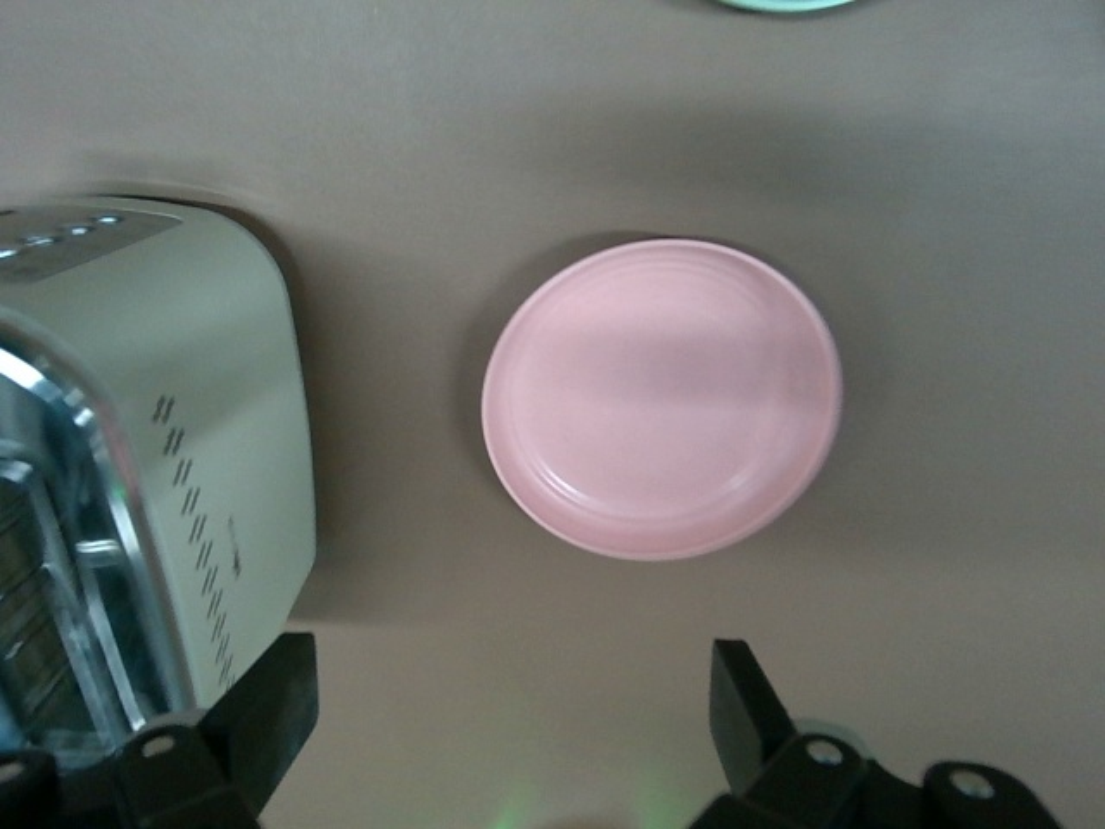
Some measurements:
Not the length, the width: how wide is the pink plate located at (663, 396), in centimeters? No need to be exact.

about 20 centimeters

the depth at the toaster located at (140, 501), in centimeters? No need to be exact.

about 23 centimeters

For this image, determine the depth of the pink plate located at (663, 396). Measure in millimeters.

about 390 millimeters

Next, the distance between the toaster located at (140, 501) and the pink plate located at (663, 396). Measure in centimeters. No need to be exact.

about 26 centimeters

